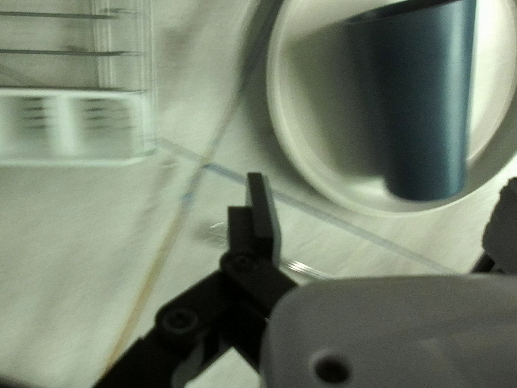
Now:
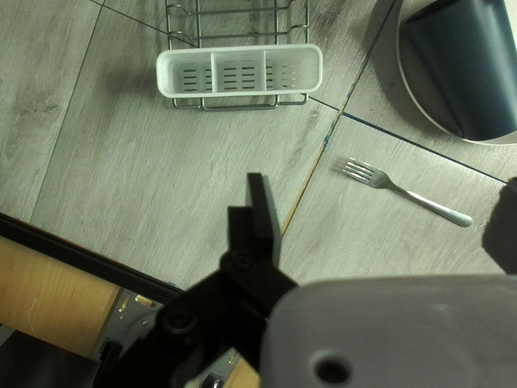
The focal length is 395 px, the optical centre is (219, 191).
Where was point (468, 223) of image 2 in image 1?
hidden
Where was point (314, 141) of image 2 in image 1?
[169, 199]
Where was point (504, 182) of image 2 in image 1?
[401, 249]
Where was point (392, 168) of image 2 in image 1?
hidden
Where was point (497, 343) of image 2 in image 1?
on the gripper
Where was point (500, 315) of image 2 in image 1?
on the gripper
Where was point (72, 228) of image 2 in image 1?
out of view
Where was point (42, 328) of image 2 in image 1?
out of view
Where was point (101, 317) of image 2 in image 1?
out of view
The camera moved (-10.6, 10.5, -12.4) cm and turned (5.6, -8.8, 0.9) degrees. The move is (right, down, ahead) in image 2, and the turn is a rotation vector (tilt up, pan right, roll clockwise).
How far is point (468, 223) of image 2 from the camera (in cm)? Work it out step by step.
Same point in image 1: hidden, so can't triangulate
Depth by eye: about 49.9 cm
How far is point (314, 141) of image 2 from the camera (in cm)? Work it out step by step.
Same point in image 1: (169, 199)
Lens distortion: small
Corrected for the turn = (169, 199) rotated by (-5.6, 8.8, -0.9) degrees = (230, 238)
Disparity in y = 238 - 141 = 97 px
Pixels from centre = 238 - 191 = 47 px
Depth = (focal length * move down - pixels from centre * move ahead) / disparity = (395 * 10.5 - 47 * (-12.4)) / 97 = (4147.5 - (-582.8)) / 97 = 4730.3 / 97 = 48.8 cm
